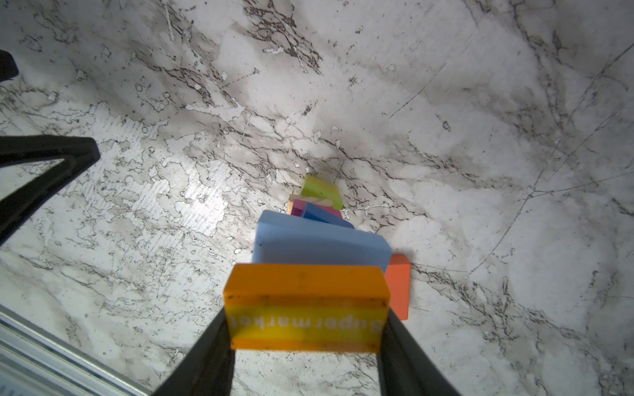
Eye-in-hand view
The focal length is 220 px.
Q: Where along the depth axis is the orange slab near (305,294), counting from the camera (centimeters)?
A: 7.2
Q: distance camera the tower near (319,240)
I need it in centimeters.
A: 9.6
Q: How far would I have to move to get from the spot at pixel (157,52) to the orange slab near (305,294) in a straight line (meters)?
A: 0.203
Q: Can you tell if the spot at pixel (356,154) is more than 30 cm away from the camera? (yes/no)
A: no
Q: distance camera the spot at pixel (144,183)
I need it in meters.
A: 0.200
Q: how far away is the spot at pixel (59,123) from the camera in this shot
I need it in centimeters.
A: 18.8
